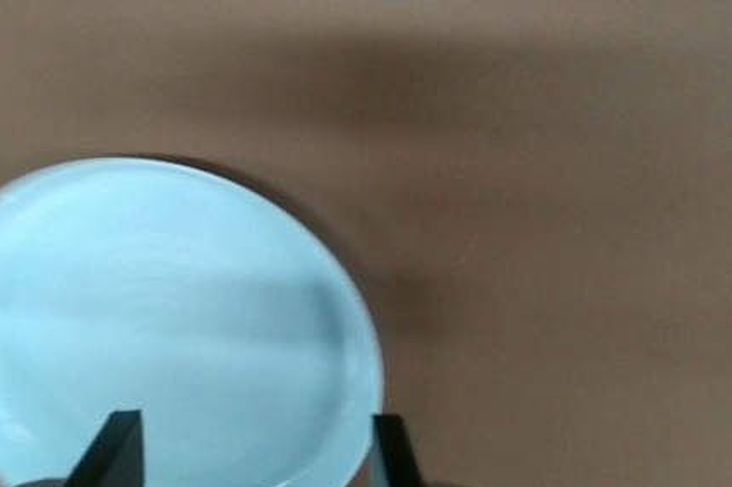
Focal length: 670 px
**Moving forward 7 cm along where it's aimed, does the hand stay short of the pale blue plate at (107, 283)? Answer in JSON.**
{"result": true}

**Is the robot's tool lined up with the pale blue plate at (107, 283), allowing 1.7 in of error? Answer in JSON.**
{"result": false}

